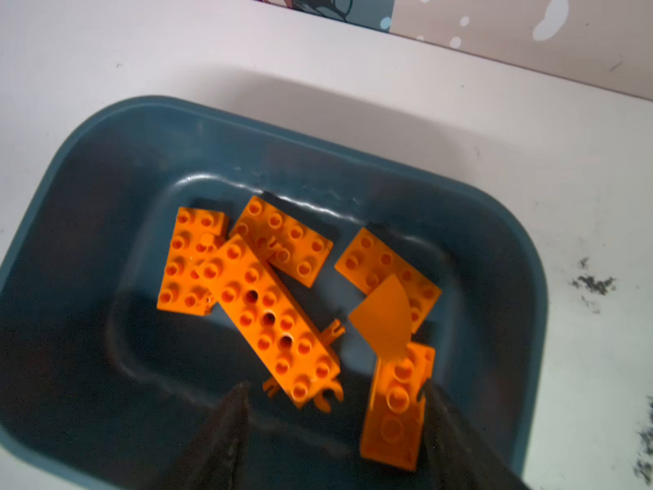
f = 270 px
The small tub at [74, 140] appears at a camera distance of 0.14 m.
The distance from the camera to the point at [459, 162] is 0.20 m.
Looking through the camera, the point at [559, 251] is about 0.18 m away.
The distance between the lens and the point at [63, 450] is 0.13 m.
